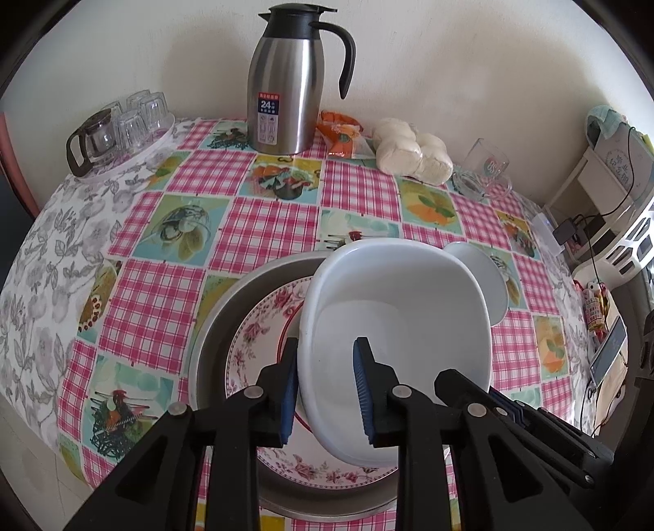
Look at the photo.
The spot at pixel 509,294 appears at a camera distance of 33 cm.
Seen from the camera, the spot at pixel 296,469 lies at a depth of 15 cm.
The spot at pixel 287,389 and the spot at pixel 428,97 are 60 cm apart.
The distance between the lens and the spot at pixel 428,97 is 41 cm.
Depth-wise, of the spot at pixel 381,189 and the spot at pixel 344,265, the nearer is the spot at pixel 344,265.
